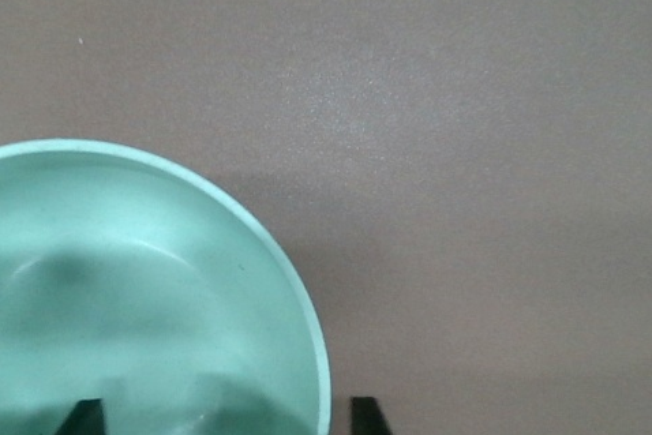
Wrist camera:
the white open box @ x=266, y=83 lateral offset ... white open box not found
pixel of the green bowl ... x=56, y=321
